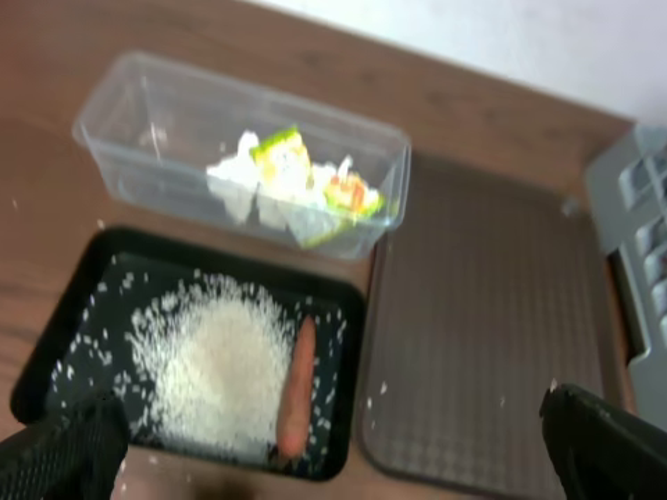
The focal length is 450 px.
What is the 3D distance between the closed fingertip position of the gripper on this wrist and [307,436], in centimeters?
34.3

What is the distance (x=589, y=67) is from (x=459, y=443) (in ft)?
2.066

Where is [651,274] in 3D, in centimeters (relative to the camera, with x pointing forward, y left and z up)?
(52.9, -37.4, -2.9)

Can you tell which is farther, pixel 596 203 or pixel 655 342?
pixel 596 203

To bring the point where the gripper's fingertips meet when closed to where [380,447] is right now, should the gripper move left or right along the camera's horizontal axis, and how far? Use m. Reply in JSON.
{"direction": "right", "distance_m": 0.045}

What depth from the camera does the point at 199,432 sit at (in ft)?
1.287

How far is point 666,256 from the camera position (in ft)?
1.723

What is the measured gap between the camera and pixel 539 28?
2.243 ft

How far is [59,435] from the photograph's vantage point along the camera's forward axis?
0.241 feet

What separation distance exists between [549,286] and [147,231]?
18.76 inches

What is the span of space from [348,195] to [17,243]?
0.339 metres

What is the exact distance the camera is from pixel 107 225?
472mm

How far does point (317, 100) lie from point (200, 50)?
180mm

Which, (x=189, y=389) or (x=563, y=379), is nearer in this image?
(x=189, y=389)

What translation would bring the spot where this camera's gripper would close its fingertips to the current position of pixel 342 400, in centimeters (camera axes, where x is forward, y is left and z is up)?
(33.7, -1.0, -11.0)

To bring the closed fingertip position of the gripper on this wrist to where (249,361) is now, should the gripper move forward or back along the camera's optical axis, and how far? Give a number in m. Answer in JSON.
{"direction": "forward", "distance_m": 0.336}

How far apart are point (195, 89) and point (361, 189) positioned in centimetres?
21.2

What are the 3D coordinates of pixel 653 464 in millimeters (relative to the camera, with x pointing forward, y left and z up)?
(65, -46, -31)

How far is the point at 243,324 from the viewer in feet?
1.471

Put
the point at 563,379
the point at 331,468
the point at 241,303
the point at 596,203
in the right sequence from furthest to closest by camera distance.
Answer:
the point at 596,203 → the point at 563,379 → the point at 241,303 → the point at 331,468

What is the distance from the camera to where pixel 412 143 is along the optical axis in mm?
636

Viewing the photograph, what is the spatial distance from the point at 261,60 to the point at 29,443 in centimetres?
66.4

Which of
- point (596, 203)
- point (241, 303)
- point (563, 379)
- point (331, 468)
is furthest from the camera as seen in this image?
point (596, 203)

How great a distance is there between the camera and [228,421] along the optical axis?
0.402 m

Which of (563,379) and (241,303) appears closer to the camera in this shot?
(241,303)

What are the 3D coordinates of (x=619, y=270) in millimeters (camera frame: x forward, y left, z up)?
(579, -368, -26)

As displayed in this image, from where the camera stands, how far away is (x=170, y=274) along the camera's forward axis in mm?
458
